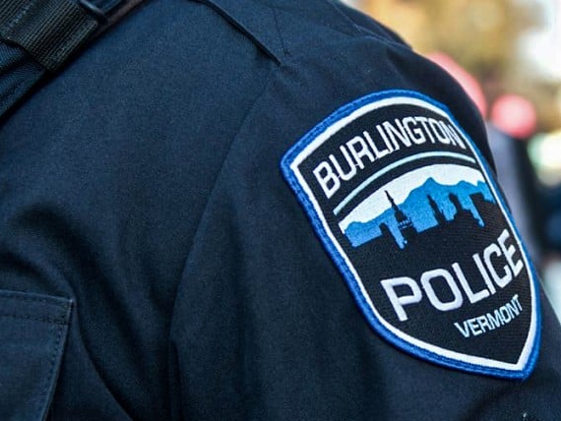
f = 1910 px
the patch blue border tip-to-tip length:
11.4 cm.
depth of the patch blue border:
65.9 cm.
